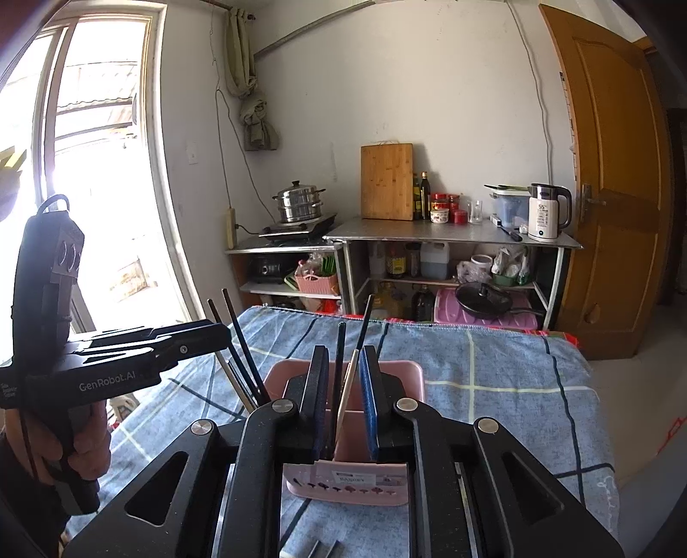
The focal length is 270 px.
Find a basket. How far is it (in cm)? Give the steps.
Position in the image: (311, 283)
Edges: (297, 283), (338, 285)
Apparent size = sqrt((338 - 297)^2 + (285 - 283)^2) = 41 px
Real size ≈ 21.6 cm
Depth = focal length * real size / apparent size = 270 * 21.6 / 41 = 142.2 cm
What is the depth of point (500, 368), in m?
0.365
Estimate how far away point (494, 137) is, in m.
1.073
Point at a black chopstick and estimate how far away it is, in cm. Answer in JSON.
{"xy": [247, 351], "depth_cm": 20.9}
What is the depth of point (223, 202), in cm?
135.4
